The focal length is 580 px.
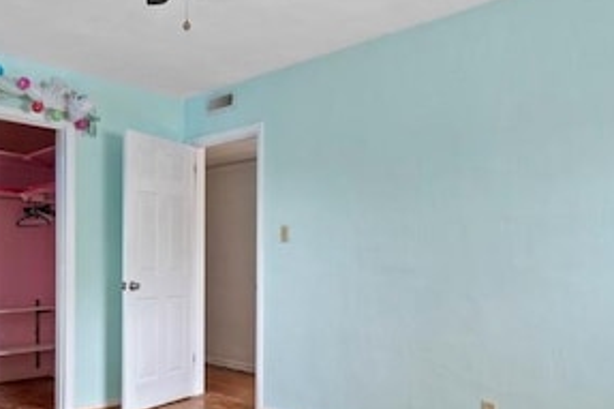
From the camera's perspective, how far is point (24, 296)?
18.5ft

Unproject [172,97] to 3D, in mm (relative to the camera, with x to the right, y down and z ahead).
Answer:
(-1181, -898, 5031)

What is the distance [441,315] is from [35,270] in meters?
4.29

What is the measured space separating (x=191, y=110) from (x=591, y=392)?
145 inches

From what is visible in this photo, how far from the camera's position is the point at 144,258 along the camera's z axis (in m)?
4.31

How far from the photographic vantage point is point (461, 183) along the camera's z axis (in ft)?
11.2

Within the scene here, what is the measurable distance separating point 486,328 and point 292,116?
6.75 feet

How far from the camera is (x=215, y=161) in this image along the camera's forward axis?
21.6ft

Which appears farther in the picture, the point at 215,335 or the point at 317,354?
the point at 215,335

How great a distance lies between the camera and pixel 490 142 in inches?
131

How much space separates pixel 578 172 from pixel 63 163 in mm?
3348

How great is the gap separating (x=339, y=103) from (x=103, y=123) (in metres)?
1.86

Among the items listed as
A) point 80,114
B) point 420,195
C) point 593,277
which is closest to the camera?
point 593,277

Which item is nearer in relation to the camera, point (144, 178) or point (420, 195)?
point (420, 195)

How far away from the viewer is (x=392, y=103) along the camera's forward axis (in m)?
3.77

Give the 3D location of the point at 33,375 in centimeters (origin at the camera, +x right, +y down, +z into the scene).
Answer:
(-274, 171, 538)

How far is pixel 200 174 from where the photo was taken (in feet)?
16.0

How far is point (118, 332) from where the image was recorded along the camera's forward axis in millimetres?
4420

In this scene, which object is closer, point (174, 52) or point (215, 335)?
point (174, 52)

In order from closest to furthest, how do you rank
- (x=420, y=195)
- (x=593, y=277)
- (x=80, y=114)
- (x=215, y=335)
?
(x=593, y=277)
(x=420, y=195)
(x=80, y=114)
(x=215, y=335)

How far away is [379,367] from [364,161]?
1334 millimetres

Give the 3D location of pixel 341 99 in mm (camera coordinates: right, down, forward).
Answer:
(213, -685, 4047)

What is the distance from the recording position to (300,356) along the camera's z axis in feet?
13.4
